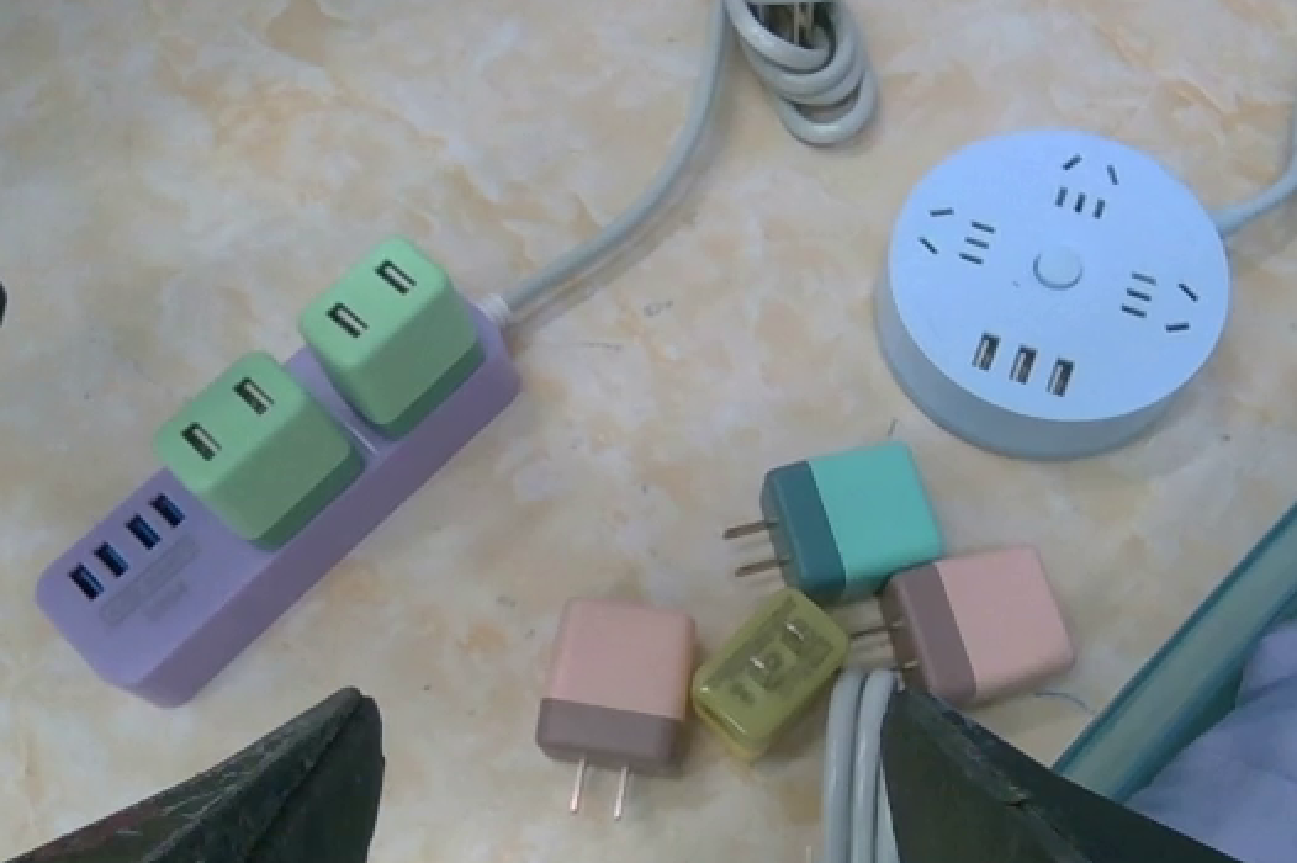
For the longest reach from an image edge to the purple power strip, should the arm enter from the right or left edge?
right
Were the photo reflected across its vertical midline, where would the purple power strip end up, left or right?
right
